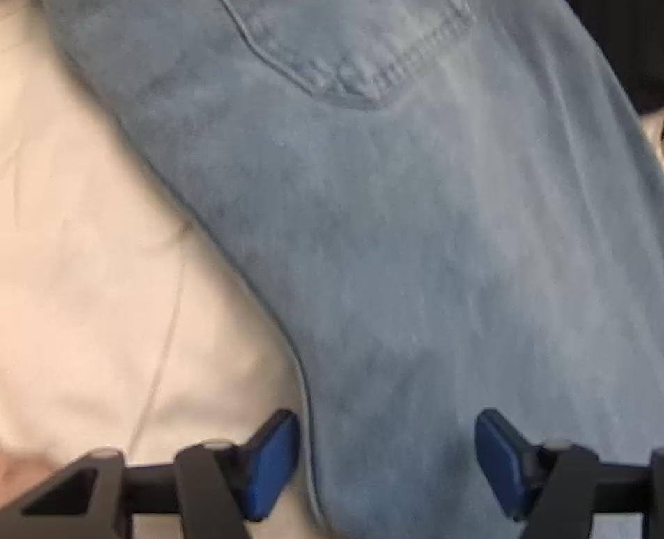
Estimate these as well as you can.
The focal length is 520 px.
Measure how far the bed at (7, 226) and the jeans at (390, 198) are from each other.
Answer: 12.8cm
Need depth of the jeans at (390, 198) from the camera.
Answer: 18.1cm
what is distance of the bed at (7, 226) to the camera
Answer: 13.3cm
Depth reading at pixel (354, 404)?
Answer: 15.0cm
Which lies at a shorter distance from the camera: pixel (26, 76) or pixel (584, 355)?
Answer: Pixel (26, 76)
